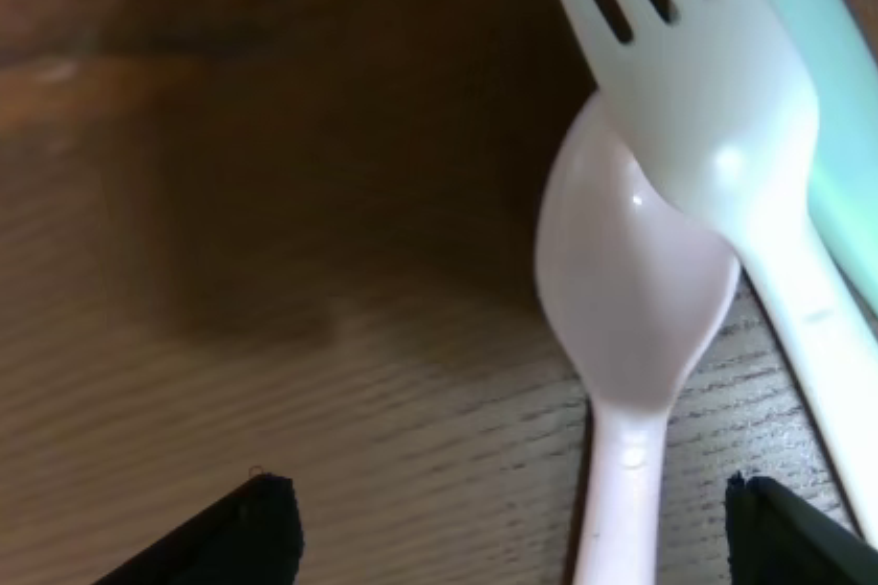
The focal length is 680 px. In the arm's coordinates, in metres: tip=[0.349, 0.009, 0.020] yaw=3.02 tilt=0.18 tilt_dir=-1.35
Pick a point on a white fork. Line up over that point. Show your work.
White fork: at (705, 84)
Where the gripper would land: (510, 405)
Gap right in the image ≈ 0.027 m
Gap up in the image ≈ 0.058 m
Image right, in the arm's axes = (cos(yaw), sin(yaw)) = (cos(3.02), sin(3.02)) = (-0.993, 0.121)
Image up, in the arm's axes = (-sin(yaw), cos(yaw)) = (-0.121, -0.993)
Move = gap right * image right + gap up * image up = 0.027 * (-0.993, 0.121) + 0.058 * (-0.121, -0.993) = (-0.034, -0.054) m
New position = tip + move = (0.349, 0.009) + (-0.034, -0.054) = (0.315, -0.045) m
Length of the move = sqrt((-0.034)^2 + (-0.054)^2) = 0.064 m
Lined up to begin with (within 0.02 m)? 0.064 >= 0.02, so no
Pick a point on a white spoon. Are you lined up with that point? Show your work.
White spoon: at (636, 268)
Where the gripper would land: (510, 405)
Gap right in the image ≈ 0.021 m
Gap up in the image ≈ 0.030 m
Image right, in the arm's axes = (cos(yaw), sin(yaw)) = (cos(3.02), sin(3.02)) = (-0.993, 0.121)
Image up, in the arm's axes = (-sin(yaw), cos(yaw)) = (-0.121, -0.993)
Move = gap right * image right + gap up * image up = 0.021 * (-0.993, 0.121) + 0.030 * (-0.121, -0.993) = (-0.024, -0.027) m
New position = tip + move = (0.349, 0.009) + (-0.024, -0.027) = (0.325, -0.018) m
Length of the move = sqrt((-0.024)^2 + (-0.027)^2) = 0.036 m
Lined up (within 0.02 m)? 0.036 >= 0.02, so no
